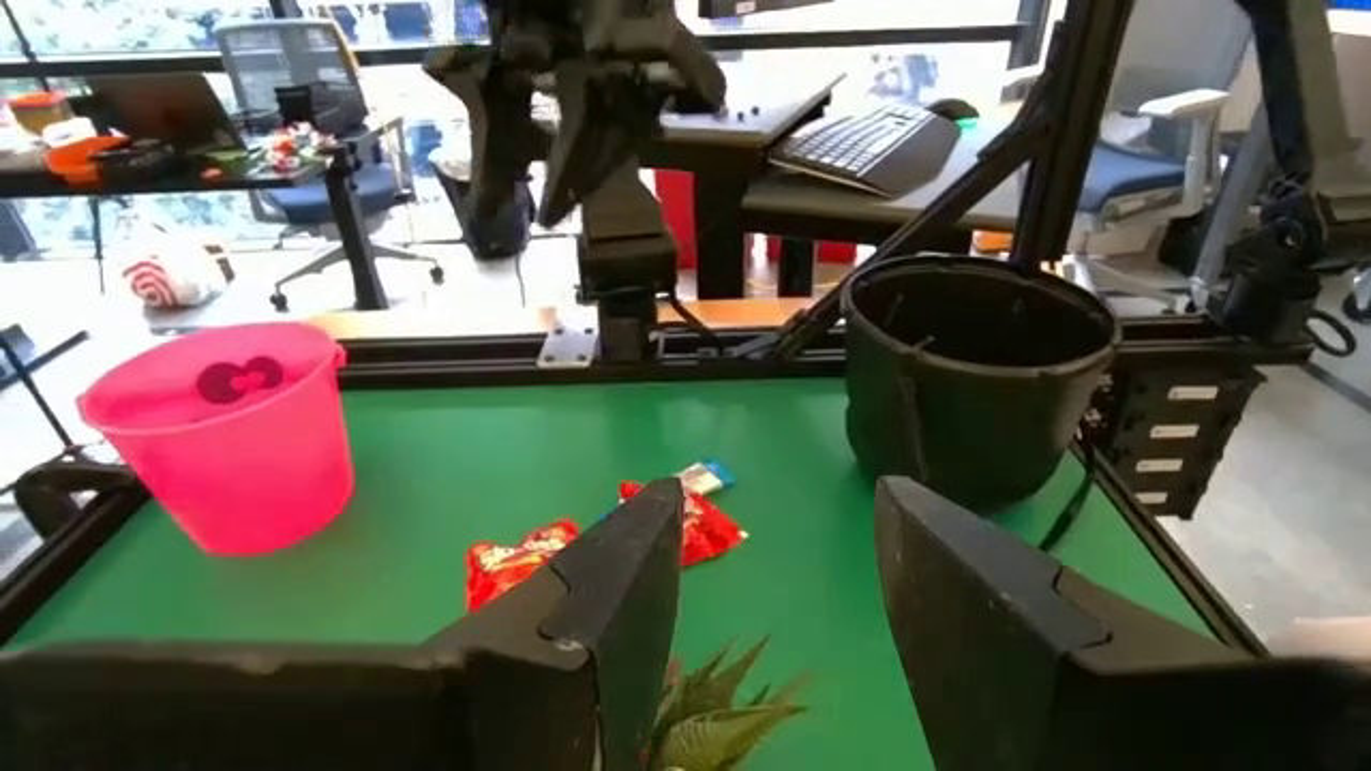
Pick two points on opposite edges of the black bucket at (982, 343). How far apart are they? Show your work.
Physical span ≈ 15.3 cm
Edges: (846, 333), (1081, 417)
Span in the image = sqrt((1081 - 846)^2 + (417 - 333)^2) = 250 px
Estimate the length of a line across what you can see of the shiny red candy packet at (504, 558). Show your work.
Physical span ≈ 7.7 cm
Edges: (467, 582), (565, 520)
Span in the image = sqrt((565 - 467)^2 + (582 - 520)^2) = 116 px
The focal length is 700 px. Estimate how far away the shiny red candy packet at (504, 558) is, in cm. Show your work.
Distance from the camera = focal length * physical span / span in the image = 700 * 7.7 / 116 = 46.5 cm
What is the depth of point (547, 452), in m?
0.560
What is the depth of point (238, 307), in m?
2.796
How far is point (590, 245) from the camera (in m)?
0.571
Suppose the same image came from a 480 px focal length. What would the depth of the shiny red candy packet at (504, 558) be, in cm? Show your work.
Distance from the camera = focal length * physical span / span in the image = 480 * 7.7 / 116 = 31.9 cm
